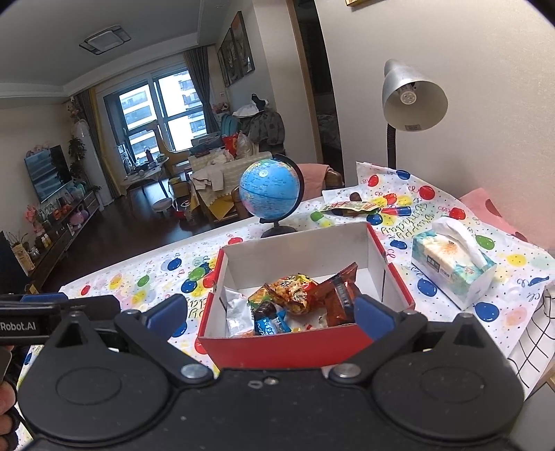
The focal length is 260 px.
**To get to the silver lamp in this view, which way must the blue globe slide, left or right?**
Right

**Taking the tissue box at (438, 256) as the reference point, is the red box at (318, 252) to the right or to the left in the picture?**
Left

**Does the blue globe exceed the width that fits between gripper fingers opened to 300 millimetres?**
No

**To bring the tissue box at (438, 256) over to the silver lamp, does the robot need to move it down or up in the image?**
Up

